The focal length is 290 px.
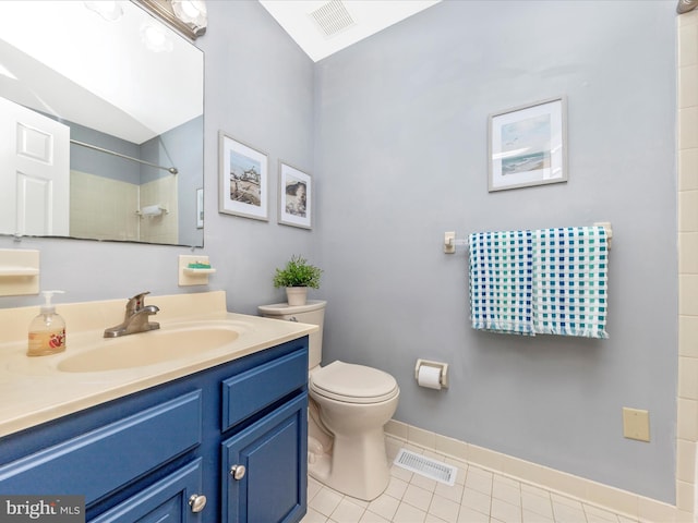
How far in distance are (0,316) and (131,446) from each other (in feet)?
1.97

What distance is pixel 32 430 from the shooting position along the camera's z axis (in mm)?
449

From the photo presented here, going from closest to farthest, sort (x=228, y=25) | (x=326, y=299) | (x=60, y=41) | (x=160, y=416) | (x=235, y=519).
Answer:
(x=160, y=416) → (x=235, y=519) → (x=60, y=41) → (x=228, y=25) → (x=326, y=299)

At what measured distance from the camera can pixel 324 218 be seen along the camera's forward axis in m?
1.94

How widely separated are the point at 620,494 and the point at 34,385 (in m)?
1.98

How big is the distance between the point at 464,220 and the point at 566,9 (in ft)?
3.31

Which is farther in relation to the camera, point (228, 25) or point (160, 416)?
point (228, 25)

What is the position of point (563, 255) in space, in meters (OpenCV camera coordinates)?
(0.90, -0.03, 1.21)

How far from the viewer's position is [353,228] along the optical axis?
182 centimetres

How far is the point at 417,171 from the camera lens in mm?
1623

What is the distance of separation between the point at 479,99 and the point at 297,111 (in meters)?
1.07

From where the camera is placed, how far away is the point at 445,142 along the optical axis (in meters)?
1.54

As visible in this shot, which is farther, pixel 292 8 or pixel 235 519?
pixel 292 8

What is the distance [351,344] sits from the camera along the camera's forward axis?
181 cm

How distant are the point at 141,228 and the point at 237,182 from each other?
19.3 inches

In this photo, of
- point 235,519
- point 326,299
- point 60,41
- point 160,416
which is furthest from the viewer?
point 326,299

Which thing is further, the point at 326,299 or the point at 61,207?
the point at 326,299

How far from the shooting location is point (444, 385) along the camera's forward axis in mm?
1501

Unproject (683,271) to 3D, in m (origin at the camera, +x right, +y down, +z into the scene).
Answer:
(1.28, 0.04, 1.10)

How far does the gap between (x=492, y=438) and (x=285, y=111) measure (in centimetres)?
213

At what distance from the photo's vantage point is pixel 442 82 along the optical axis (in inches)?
61.2

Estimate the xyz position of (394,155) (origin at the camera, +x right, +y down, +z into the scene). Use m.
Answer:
(0.27, -0.63, 1.69)

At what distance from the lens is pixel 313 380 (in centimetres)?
134
